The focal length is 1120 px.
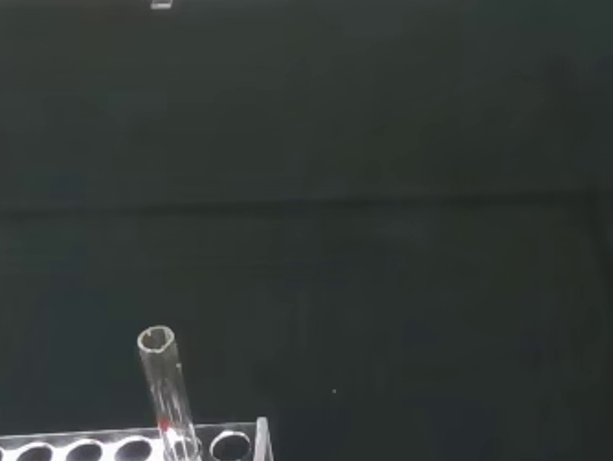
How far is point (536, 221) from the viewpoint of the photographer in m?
0.774

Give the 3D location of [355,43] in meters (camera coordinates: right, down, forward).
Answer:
(0.042, -0.162, 0.975)

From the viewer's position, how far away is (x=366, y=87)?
920 millimetres

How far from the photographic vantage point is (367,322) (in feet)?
2.330

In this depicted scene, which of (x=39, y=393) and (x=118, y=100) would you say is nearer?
(x=39, y=393)

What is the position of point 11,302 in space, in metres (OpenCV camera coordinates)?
(-0.189, 0.047, 0.748)

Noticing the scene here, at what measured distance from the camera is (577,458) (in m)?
0.614

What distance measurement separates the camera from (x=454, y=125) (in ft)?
2.858

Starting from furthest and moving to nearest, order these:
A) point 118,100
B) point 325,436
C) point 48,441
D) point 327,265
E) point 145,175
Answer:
point 118,100
point 145,175
point 327,265
point 325,436
point 48,441

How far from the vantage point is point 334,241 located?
2.534 ft

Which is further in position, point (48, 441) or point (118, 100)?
point (118, 100)

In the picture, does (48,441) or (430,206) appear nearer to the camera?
(48,441)

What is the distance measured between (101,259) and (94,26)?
0.322 metres

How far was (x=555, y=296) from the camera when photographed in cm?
71.5

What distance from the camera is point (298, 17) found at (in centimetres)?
101.7

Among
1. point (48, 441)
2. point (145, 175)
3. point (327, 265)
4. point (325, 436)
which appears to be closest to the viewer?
point (48, 441)

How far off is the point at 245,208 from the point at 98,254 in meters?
0.106

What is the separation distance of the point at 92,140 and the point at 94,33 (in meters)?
0.163

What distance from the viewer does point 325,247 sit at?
77.0 cm

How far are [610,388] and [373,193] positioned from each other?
0.786ft

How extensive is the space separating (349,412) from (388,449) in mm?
35

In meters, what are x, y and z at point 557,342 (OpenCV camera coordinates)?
(0.155, 0.070, 0.683)

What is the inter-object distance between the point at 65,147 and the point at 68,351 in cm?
22.2
